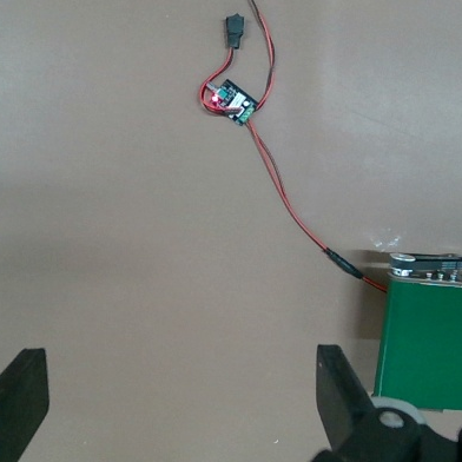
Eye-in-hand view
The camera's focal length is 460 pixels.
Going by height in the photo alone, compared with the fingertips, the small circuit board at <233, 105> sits higher.
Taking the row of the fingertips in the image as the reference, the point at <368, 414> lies below it.
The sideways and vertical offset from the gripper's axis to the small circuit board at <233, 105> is 3.4 centimeters right and 12.3 centimeters up.
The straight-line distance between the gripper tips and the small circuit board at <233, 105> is 41.8 centimeters.
